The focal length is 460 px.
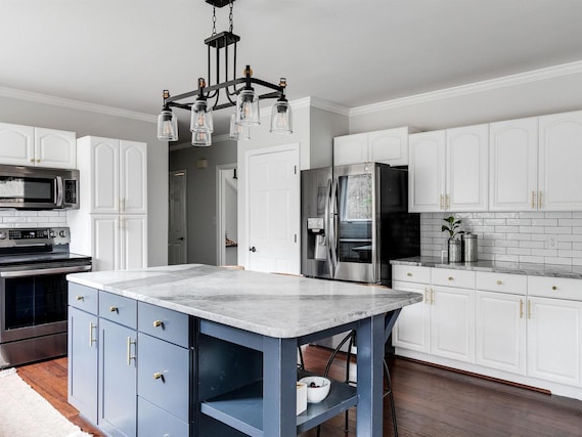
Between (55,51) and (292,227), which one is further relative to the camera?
(292,227)

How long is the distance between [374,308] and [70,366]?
218 centimetres

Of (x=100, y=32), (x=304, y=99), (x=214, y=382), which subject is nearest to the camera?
(x=214, y=382)

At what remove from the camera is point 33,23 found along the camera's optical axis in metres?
2.98

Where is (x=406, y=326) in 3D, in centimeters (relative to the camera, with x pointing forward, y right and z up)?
(405, 103, -97)

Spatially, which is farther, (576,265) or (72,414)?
(576,265)

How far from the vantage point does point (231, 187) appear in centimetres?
715

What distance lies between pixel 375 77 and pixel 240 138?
1917mm

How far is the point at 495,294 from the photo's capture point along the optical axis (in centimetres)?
348

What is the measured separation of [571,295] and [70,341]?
3.41 m

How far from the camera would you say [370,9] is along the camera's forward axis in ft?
9.05

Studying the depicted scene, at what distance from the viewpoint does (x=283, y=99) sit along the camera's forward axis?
8.08ft

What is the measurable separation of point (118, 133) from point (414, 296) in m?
4.32

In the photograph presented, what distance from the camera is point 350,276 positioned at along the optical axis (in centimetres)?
421

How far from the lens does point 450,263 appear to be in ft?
12.7

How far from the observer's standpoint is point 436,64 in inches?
145

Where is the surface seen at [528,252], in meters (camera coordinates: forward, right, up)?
(3.86, 2.03, -0.29)

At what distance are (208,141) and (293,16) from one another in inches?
38.3

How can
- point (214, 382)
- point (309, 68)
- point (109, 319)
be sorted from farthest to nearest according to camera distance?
point (309, 68)
point (109, 319)
point (214, 382)

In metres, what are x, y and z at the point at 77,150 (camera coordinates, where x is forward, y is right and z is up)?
(4.65, -2.17, 0.68)

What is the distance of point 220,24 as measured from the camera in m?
2.95

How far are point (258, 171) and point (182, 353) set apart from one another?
345 centimetres

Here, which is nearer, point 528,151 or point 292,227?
point 528,151
